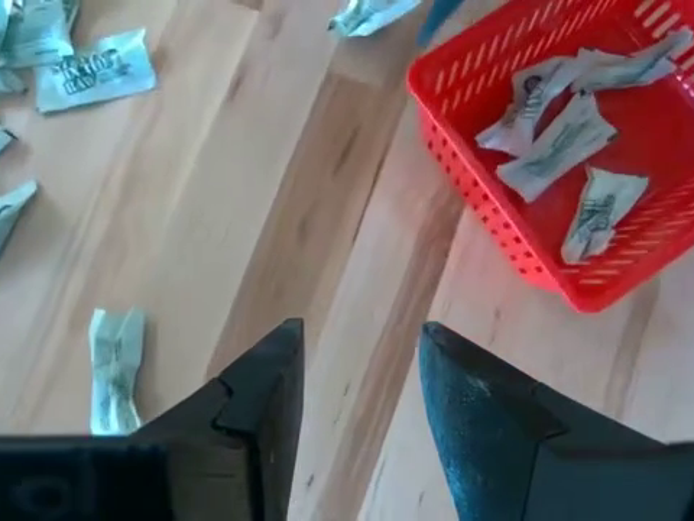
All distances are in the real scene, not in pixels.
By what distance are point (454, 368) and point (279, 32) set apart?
0.715ft

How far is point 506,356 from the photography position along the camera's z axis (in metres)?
0.22

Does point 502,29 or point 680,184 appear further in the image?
point 680,184

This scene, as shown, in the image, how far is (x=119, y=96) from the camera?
9.22 inches

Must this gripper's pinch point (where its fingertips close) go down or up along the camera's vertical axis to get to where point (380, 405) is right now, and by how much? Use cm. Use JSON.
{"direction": "down", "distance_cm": 4.7}

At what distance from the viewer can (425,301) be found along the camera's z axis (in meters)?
0.23

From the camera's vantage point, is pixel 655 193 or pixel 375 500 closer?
pixel 375 500

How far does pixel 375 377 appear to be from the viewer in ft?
0.72

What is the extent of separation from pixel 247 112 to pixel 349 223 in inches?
3.04

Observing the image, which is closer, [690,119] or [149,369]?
[149,369]

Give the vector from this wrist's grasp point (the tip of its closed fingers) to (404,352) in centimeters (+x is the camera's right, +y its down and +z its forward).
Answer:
(2.1, 2.3, 11.1)

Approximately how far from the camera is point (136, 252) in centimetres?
22.3

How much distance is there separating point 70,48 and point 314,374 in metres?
0.20

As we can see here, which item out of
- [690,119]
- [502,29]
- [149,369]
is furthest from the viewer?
[690,119]

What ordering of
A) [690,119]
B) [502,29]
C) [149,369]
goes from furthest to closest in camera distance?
[690,119] > [149,369] > [502,29]

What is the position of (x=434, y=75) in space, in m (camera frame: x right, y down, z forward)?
(0.034, -0.073, 0.187)

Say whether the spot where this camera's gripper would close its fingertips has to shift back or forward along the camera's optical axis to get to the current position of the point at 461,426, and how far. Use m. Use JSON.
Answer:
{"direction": "back", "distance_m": 0.028}

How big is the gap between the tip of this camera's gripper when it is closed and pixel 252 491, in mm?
53

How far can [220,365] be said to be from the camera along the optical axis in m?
0.22

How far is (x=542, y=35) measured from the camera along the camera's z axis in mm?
219

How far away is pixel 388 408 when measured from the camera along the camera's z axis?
21.6 cm

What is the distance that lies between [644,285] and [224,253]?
203 millimetres

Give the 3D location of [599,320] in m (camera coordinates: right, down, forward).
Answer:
(0.120, 0.029, 0.227)

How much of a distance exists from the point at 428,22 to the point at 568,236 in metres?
0.13

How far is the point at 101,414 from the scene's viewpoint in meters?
0.20

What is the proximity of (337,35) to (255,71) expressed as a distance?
47 mm

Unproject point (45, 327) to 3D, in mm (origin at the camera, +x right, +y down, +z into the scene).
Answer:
(-144, 32, 215)
